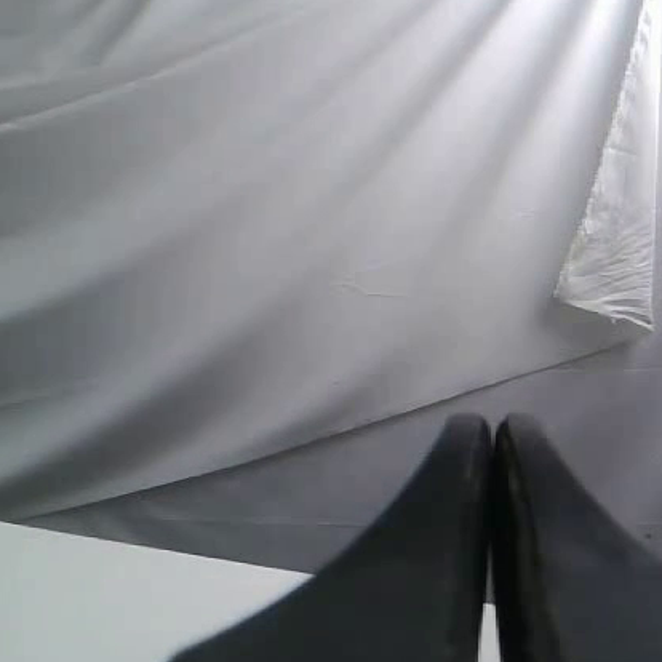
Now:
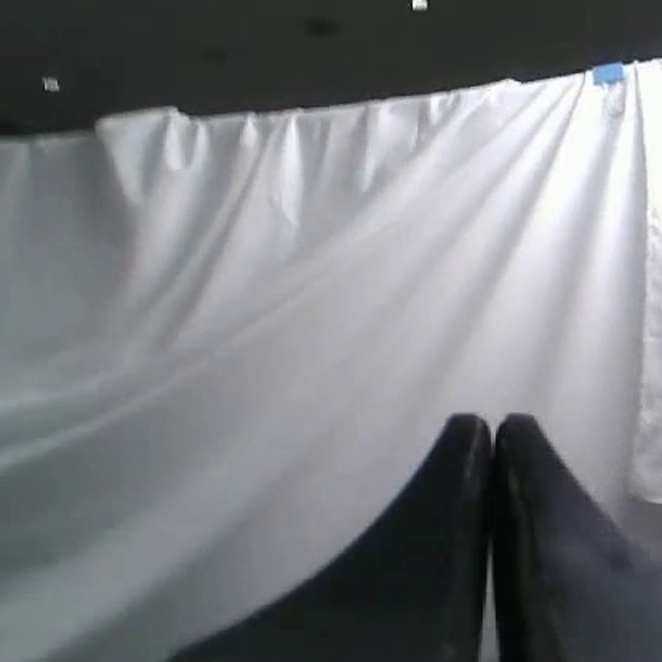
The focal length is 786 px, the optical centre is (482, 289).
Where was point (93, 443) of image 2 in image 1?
[16, 141]
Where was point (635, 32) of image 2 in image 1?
out of view
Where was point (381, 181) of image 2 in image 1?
out of view
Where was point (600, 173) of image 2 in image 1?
out of view
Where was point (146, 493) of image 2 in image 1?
[70, 203]
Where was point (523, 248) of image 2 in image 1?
[503, 26]
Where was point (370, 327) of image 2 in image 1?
[326, 78]
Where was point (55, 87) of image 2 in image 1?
out of view
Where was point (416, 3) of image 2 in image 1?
out of view
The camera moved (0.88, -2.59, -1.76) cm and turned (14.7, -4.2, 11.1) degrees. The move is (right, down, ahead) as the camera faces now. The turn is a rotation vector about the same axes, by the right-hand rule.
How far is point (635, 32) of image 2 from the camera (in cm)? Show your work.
In image 1: out of view, so can't triangulate
Depth by eye ≈ 209.1 cm
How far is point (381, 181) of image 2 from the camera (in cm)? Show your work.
In image 1: out of view, so can't triangulate
Depth by eye ≈ 140.8 cm
